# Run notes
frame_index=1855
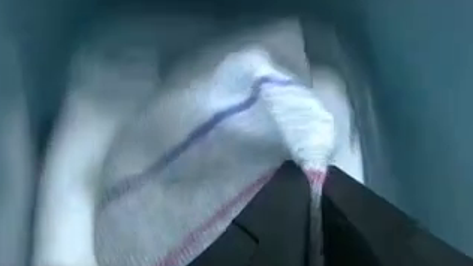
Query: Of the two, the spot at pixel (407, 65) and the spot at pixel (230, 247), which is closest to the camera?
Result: the spot at pixel (230, 247)
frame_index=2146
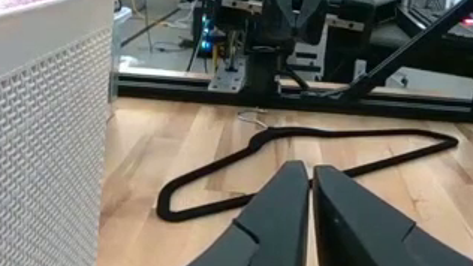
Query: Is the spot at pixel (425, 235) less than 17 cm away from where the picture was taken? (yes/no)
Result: yes
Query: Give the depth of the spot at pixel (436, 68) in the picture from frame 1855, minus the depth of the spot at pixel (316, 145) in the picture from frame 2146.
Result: -44.1 cm
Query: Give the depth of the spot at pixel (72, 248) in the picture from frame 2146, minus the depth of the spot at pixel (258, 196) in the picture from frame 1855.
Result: 22.0 cm
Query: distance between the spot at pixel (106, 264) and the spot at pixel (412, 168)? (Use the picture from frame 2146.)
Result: around 38.6 cm
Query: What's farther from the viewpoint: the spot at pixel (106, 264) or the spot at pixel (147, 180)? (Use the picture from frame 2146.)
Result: the spot at pixel (147, 180)
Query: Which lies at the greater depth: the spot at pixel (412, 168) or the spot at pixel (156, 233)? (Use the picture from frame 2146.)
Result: the spot at pixel (412, 168)
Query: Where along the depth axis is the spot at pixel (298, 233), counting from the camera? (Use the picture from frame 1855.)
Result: around 7.3 cm
